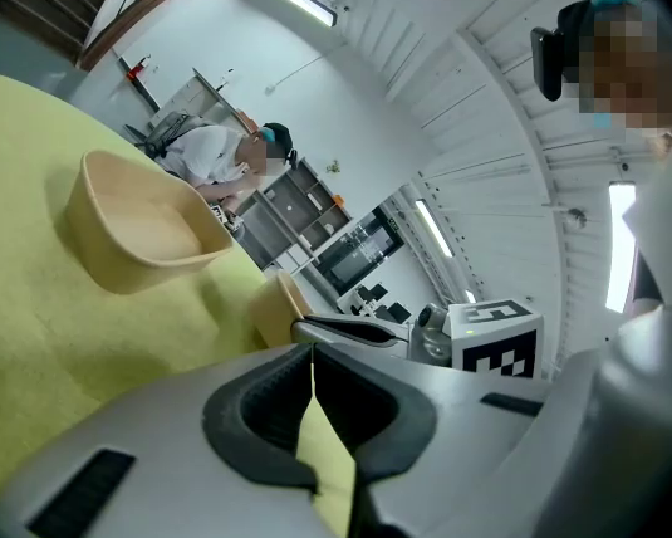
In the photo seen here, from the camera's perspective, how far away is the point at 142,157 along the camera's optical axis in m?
0.17

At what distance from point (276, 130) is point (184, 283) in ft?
2.90

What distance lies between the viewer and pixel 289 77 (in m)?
1.55

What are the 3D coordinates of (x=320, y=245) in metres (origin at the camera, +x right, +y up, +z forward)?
(-0.166, 0.260, 2.101)

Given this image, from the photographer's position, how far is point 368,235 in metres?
4.41

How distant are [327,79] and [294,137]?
89.9cm

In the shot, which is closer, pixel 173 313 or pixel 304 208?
pixel 173 313

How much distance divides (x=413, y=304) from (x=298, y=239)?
3.99m

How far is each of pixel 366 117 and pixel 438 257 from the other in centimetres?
320.8

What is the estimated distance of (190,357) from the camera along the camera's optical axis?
111 mm

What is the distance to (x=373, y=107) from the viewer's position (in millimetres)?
1832

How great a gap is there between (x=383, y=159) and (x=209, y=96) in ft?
6.70

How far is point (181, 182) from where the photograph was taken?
0.17 m

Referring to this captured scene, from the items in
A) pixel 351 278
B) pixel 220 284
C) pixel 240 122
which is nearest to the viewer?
pixel 220 284

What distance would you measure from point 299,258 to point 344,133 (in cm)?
151.5

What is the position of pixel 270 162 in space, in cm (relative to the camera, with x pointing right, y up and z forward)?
(-30.2, 50.4, 77.9)

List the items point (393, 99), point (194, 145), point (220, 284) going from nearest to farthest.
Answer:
point (220, 284) < point (194, 145) < point (393, 99)

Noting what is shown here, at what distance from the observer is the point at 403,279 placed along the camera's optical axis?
14.827 feet

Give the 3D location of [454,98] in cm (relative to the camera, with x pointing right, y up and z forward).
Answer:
(128.4, 168.7, 137.0)

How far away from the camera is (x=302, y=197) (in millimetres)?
1963

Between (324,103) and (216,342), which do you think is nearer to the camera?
(216,342)

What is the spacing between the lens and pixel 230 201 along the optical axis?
100.1 centimetres

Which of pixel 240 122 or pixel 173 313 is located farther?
pixel 240 122
